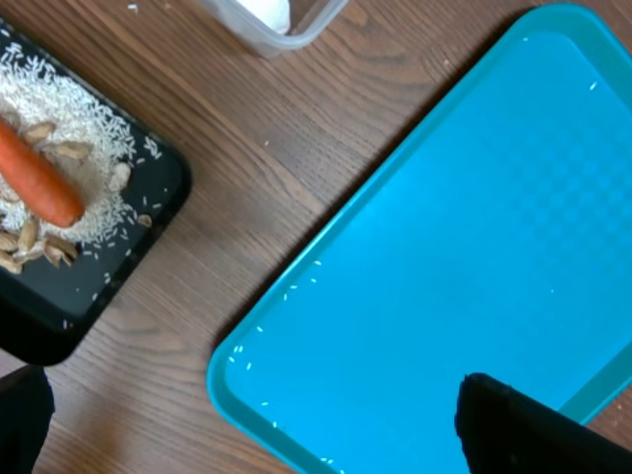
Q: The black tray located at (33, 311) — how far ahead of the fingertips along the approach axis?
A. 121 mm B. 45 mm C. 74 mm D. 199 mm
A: D
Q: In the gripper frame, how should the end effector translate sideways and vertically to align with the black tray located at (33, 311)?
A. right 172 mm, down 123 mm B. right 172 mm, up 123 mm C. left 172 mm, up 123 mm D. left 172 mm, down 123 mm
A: D
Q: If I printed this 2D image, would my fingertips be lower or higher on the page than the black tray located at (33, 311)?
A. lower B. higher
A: A
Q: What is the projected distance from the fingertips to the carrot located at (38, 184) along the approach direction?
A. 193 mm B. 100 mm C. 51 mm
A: A
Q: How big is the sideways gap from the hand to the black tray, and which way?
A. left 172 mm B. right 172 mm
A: A
